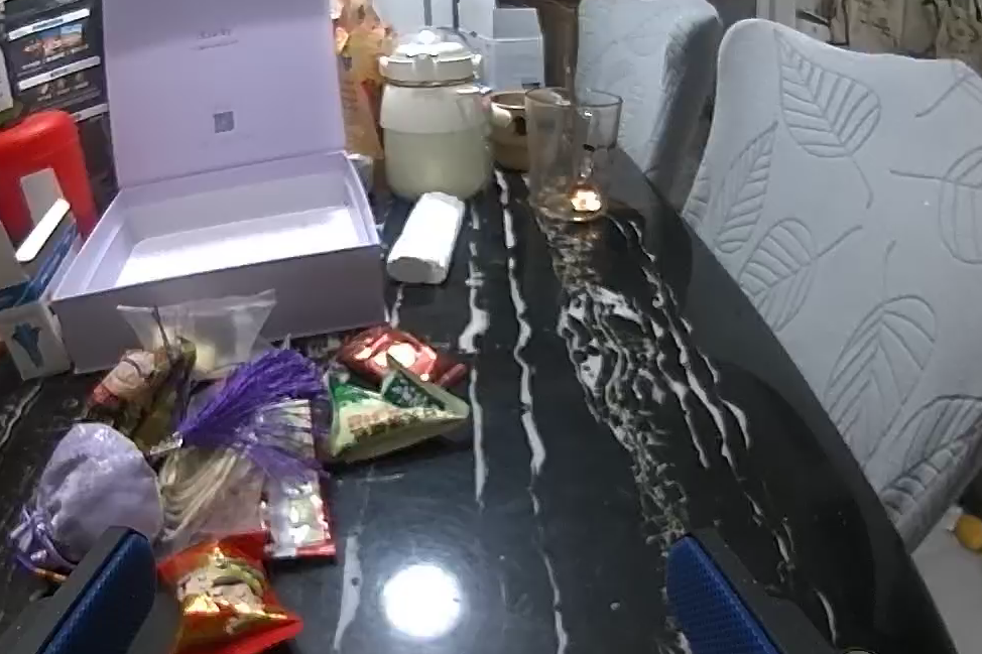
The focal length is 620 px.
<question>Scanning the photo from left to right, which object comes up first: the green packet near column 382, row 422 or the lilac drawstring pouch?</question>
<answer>the lilac drawstring pouch</answer>
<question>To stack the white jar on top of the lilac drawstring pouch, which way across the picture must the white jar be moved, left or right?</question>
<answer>left</answer>
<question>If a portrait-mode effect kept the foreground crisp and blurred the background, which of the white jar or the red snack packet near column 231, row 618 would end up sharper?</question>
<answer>the red snack packet</answer>
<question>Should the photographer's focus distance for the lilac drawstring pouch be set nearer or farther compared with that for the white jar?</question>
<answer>nearer</answer>
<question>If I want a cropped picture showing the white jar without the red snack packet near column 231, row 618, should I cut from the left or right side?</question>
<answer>left</answer>
